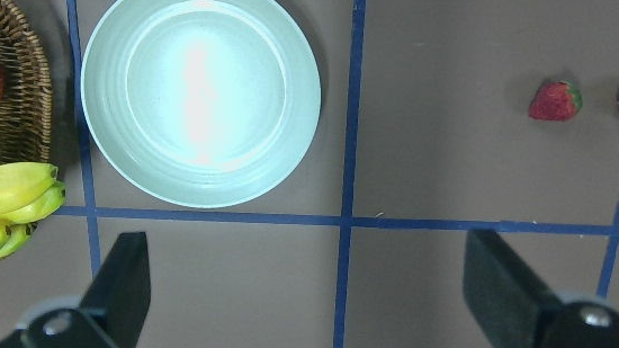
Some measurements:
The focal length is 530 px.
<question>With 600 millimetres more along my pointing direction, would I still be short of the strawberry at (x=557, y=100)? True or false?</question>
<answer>False.</answer>
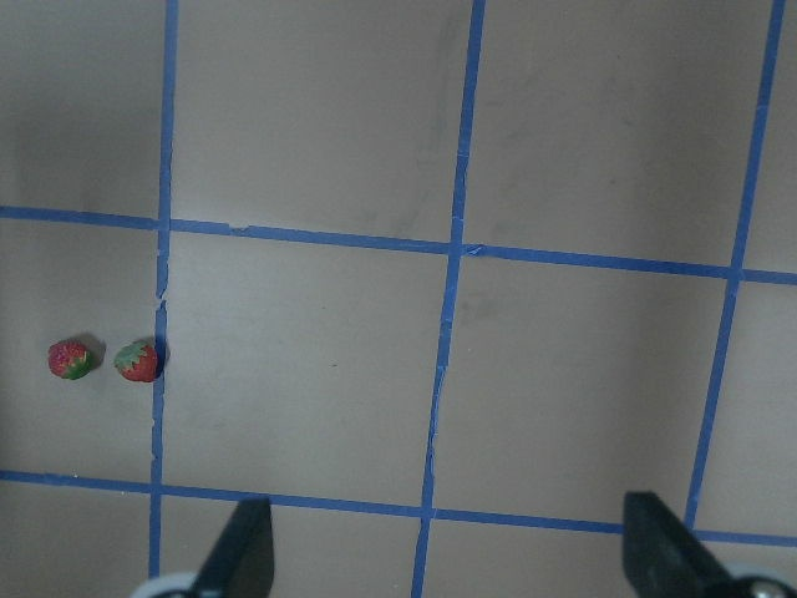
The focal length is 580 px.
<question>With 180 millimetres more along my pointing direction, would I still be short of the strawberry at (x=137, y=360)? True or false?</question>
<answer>True.</answer>
